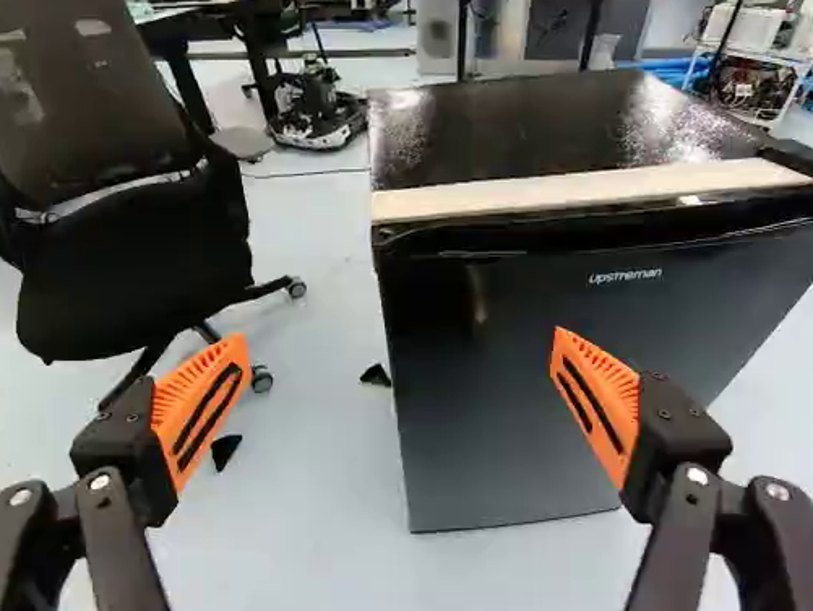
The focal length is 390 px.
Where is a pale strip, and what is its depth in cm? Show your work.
Location: (588, 192)
Opposite edges: (372, 208), (792, 170)
Span in pixels = √((792 − 372)² + (208 − 170)²) = 422 px
Real span ≈ 41.7 cm
Depth = focal length × real span ÷ span in pixels = 390 × 41.7 ÷ 422 = 38.5 cm
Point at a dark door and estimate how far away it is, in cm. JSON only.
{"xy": [516, 353], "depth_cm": 43.4}
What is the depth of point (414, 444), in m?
0.564
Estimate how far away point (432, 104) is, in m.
0.562
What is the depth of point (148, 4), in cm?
170.4
